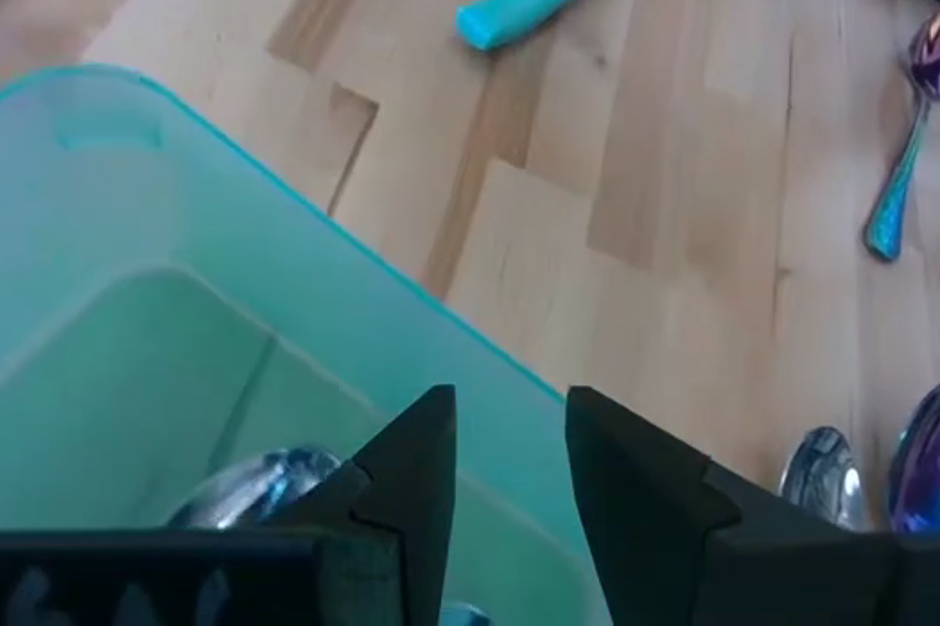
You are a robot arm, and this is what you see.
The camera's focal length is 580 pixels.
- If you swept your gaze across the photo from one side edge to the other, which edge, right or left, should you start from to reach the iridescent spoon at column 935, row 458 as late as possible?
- Left.
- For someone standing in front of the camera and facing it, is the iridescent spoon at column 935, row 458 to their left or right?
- Left.
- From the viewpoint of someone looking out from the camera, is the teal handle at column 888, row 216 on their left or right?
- Right.
